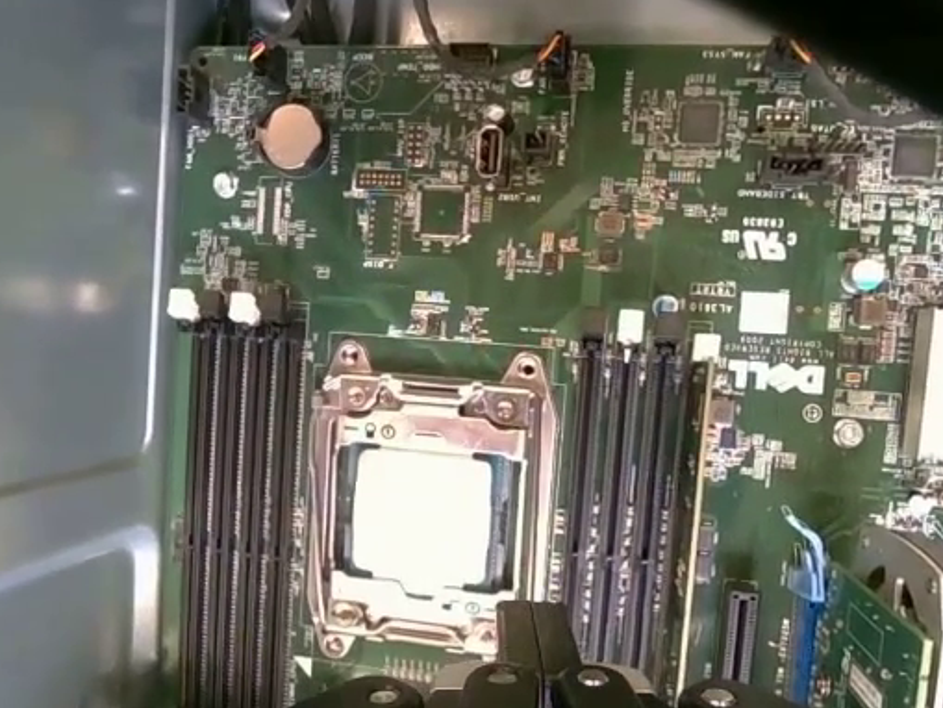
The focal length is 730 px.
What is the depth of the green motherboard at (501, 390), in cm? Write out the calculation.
Real size: about 22.5 cm
Edges: (177, 372), (936, 416)
Size in pixels = sqrt((936 - 177)^2 + (416 - 372)^2) = 760 px
Distance from the camera = focal length * real size / size in pixels = 730 * 22.5 / 760 = 21.6 cm
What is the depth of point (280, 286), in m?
0.23
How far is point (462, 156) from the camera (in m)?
0.22
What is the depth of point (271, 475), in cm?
23.6
